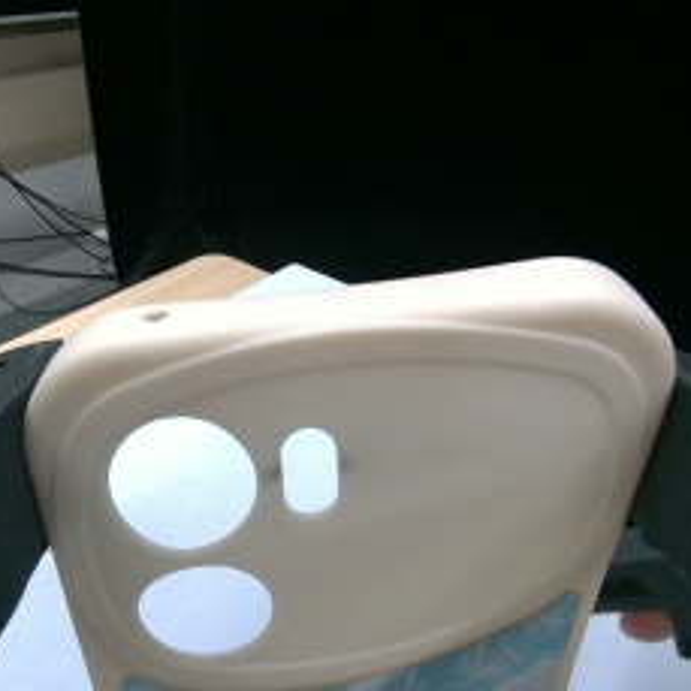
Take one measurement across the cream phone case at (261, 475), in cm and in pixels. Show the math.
Real size ≈ 8.0 cm
Edges: (34, 475), (638, 475)
Size in the image = 638 - 34 = 604 px
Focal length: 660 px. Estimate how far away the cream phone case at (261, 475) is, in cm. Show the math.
Distance from the camera = focal length · real size / size in the image = 660 · 8.0 / 604 = 8.7 cm
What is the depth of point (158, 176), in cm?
138.5
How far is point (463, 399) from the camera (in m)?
0.08
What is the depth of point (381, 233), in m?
1.17
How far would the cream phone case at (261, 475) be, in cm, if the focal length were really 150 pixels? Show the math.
Distance from the camera = focal length · real size / size in the image = 150 · 8.0 / 604 = 2.0 cm
